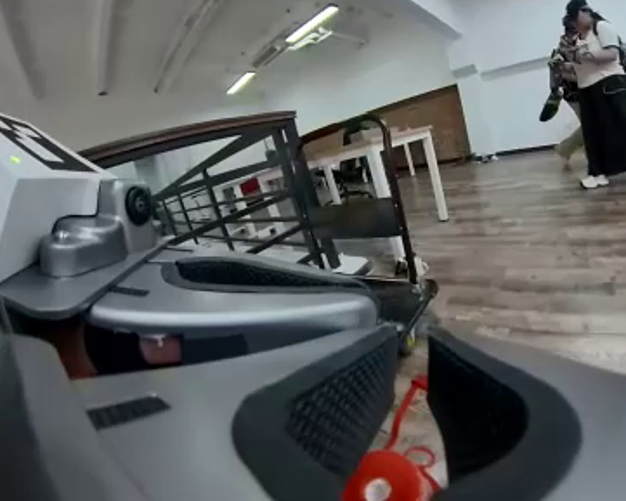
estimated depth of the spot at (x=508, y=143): 3.12 m
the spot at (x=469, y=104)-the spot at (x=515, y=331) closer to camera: the spot at (x=515, y=331)
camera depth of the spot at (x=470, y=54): 2.71 m
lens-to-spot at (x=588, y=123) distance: 1.09 m
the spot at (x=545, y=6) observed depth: 1.59 m
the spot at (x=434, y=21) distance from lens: 2.23 m
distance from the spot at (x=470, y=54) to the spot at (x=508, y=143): 1.60 m
